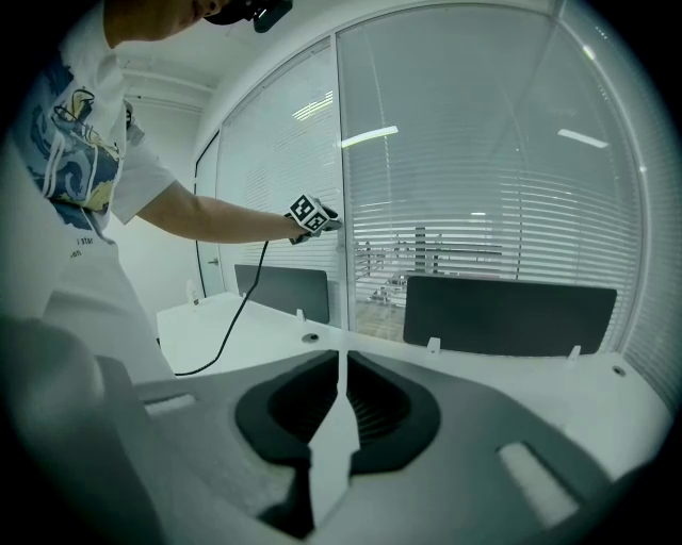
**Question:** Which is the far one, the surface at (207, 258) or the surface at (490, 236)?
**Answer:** The surface at (207, 258).

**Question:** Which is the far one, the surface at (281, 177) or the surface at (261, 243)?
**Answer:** The surface at (261, 243).

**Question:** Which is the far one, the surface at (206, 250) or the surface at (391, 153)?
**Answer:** The surface at (206, 250).

